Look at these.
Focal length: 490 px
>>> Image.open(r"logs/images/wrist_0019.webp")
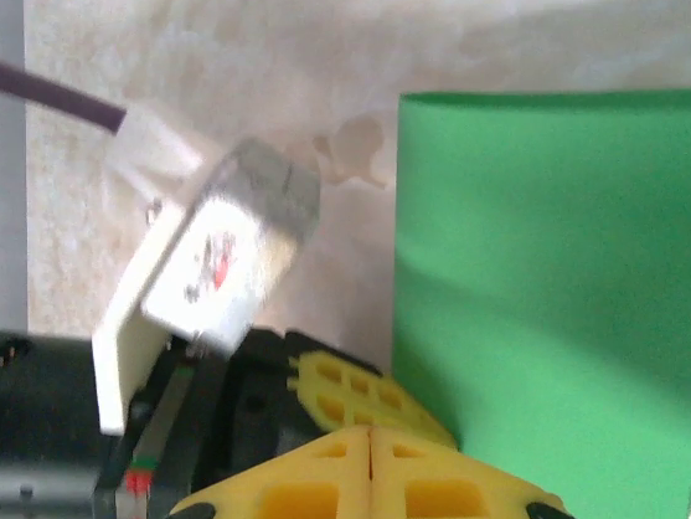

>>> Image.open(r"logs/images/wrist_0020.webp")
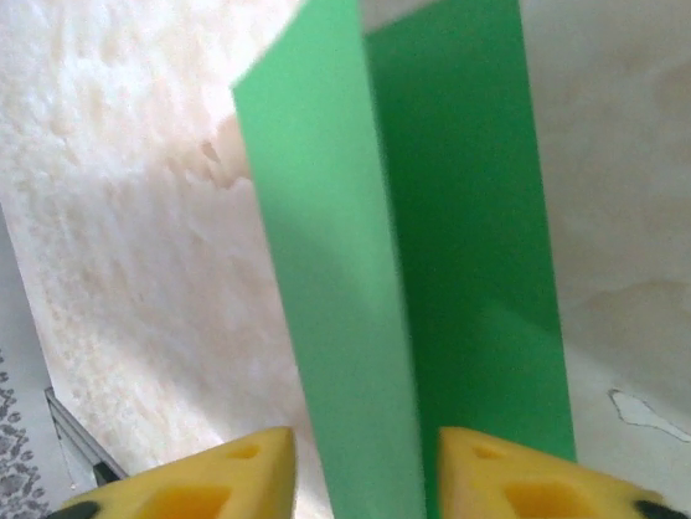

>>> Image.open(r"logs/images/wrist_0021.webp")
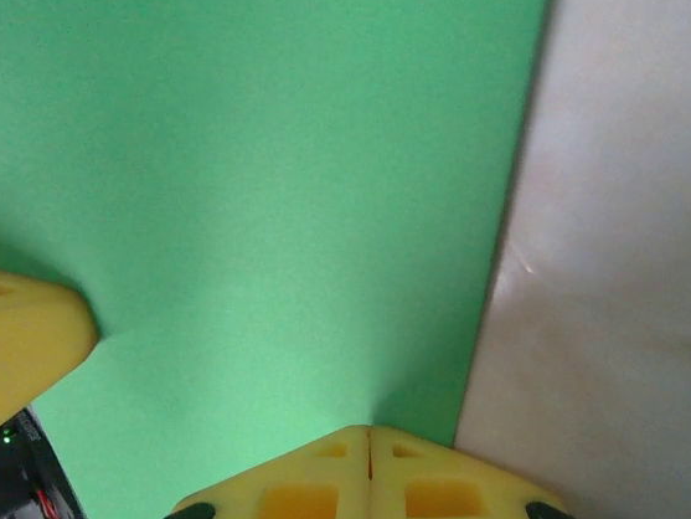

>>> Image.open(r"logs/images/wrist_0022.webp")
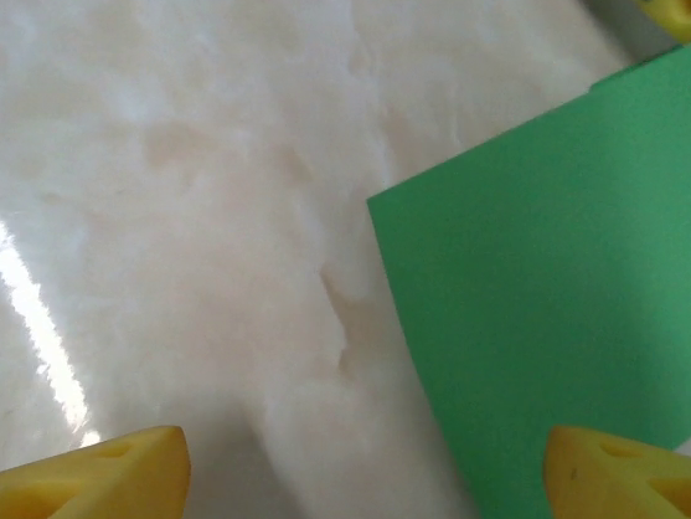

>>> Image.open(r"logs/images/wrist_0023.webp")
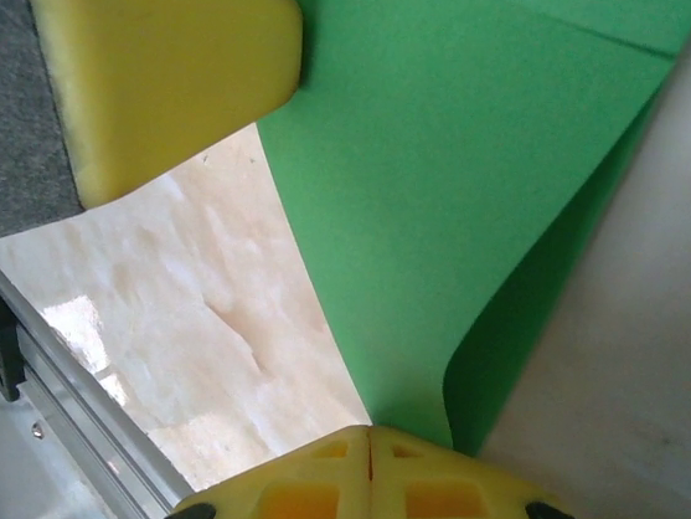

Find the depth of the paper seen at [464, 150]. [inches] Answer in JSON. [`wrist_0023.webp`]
{"value_in": 2.7}
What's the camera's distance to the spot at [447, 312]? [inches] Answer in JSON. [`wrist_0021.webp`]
{"value_in": 2.8}
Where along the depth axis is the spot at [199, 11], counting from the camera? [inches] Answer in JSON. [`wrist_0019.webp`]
{"value_in": 10.9}
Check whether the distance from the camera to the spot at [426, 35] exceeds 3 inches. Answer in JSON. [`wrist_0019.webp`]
{"value": true}
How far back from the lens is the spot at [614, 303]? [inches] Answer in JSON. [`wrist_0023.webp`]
{"value_in": 2.4}
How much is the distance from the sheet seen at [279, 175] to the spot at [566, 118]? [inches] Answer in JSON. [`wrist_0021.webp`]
{"value_in": 1.8}
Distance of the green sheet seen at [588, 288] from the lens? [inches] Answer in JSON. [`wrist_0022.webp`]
{"value_in": 4.2}
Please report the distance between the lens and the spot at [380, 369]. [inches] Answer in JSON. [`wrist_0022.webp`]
{"value_in": 4.7}
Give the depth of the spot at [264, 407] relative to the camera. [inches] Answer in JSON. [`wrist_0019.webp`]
{"value_in": 5.4}
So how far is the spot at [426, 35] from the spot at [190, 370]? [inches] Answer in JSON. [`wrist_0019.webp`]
{"value_in": 5.3}
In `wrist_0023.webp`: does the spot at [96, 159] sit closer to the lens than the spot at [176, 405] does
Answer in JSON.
{"value": true}
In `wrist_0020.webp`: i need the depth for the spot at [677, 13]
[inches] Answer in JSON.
{"value_in": 3.2}
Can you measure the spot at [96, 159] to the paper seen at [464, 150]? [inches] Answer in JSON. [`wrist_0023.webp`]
{"value_in": 1.9}
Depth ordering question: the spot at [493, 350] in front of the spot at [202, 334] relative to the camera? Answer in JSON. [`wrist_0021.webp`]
{"value": true}
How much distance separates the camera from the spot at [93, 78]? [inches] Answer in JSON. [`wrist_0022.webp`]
{"value_in": 4.8}
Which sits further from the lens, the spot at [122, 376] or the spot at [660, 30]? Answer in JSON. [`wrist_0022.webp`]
{"value": "spot at [660, 30]"}
